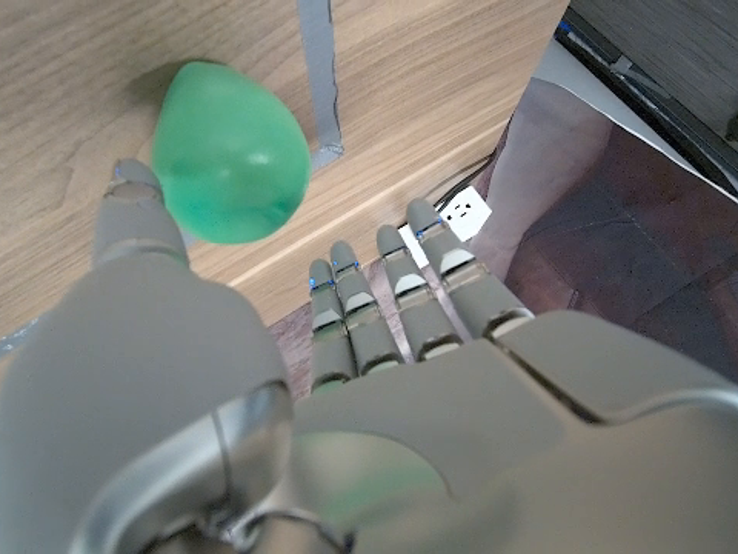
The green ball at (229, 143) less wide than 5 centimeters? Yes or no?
no
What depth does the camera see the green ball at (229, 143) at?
The distance between the lens and the green ball at (229, 143) is 13.3 centimeters.
